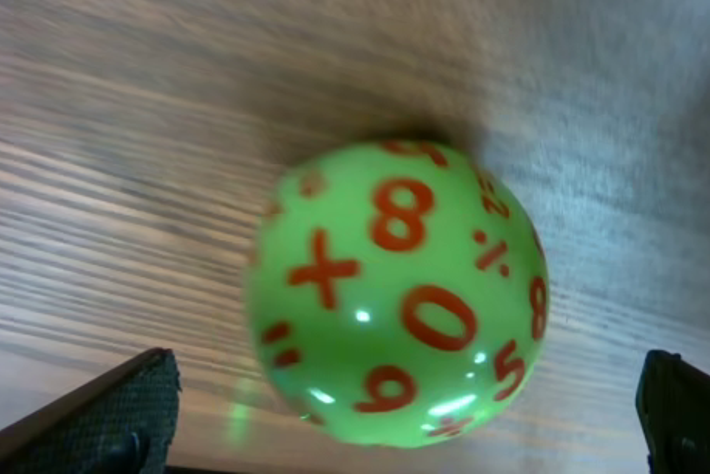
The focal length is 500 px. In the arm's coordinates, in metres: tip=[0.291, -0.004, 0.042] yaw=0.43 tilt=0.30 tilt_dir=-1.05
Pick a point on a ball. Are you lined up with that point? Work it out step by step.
Ball: at (398, 288)
Going straight down, the gripper lands at: (406, 375)
Error right in the picture ≈ -0.001 m
Error up in the picture ≈ 0.024 m
Picture right, in the arm's axes = (cos(yaw), sin(yaw)) = (cos(0.43), sin(0.43)) = (0.909, 0.417)
Picture up, in the arm's axes = (-sin(yaw), cos(yaw)) = (-0.417, 0.909)
Move = error right × picture right + error up × picture up = -0.001 × (0.909, 0.417) + 0.024 × (-0.417, 0.909) = (-0.011, 0.021) m
Goal = tip + move = (0.291, -0.004) + (-0.011, 0.021) = (0.280, 0.017) m
Length of the move = √((-0.011)² + 0.021²) = 0.024 m
Lined up (within 0.02 m)? 0.024 ≥ 0.02, so no
